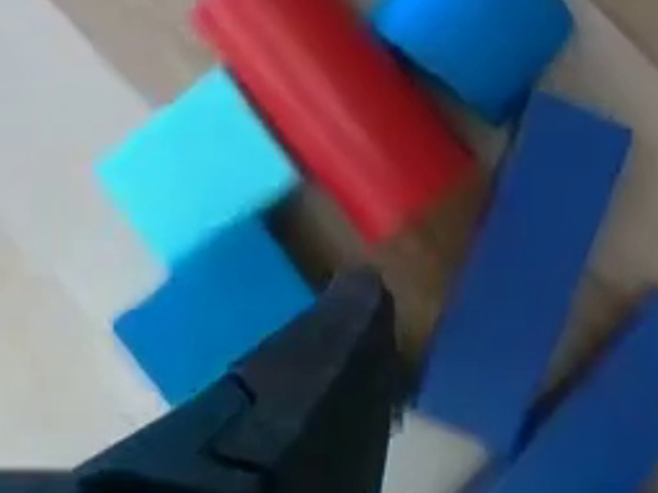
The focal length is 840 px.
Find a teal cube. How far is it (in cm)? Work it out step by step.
Pixel: (194, 176)
Edges: (129, 221), (261, 122)
Size in pixels = sqrt((261 - 129)^2 + (221 - 122)^2) = 165 px
True size: about 3.5 cm
Distance = focal length * true size / size in pixels = 840 * 3.5 / 165 = 17.8 cm
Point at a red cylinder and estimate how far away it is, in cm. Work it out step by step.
Pixel: (359, 127)
Edges: (275, 130), (381, 44)
Size in pixels = sqrt((381 - 275)^2 + (130 - 44)^2) = 136 px
True size: about 2.7 cm
Distance = focal length * true size / size in pixels = 840 * 2.7 / 136 = 16.7 cm
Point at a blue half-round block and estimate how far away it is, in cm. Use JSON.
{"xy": [476, 21], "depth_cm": 17.1}
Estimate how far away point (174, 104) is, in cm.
17.1
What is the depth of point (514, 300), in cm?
17.5
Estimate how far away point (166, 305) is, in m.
0.170
